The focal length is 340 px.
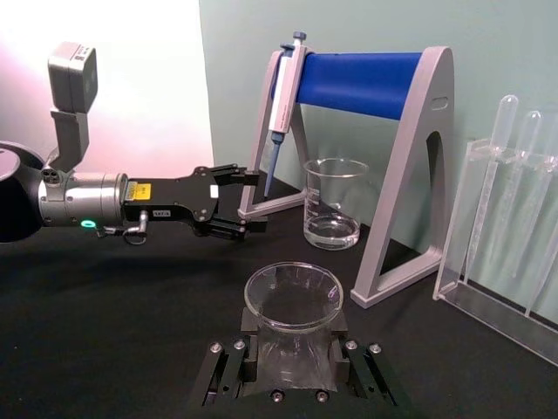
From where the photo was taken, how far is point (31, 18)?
747 millimetres

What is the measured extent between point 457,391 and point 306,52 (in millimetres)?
434

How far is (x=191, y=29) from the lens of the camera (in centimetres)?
91.4

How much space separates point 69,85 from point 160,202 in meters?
0.136

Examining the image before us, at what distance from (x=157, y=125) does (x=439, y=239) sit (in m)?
0.813

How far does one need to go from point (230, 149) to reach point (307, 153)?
15.54 inches

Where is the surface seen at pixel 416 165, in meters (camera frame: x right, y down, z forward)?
(0.193, -0.061, 0.473)

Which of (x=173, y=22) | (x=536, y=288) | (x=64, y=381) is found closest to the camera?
(x=64, y=381)

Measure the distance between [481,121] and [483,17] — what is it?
10.9 centimetres

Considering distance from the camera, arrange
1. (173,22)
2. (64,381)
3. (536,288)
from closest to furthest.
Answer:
(64,381) → (536,288) → (173,22)

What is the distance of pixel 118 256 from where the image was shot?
1.612 feet

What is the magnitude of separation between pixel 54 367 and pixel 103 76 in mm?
763

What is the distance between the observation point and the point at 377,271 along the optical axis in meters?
0.386

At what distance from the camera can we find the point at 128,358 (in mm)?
326

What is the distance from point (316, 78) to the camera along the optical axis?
0.463m

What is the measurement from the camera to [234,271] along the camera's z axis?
17.93 inches

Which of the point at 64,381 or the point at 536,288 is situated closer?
the point at 64,381

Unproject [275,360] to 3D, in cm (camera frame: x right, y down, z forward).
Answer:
(0.0, 6.3, 14.2)

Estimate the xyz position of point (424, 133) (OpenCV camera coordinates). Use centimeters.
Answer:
(14.8, -7.6, 34.5)

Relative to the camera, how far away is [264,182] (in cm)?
71.8

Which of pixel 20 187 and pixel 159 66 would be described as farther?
pixel 159 66

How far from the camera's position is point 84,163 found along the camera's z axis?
3.034 feet
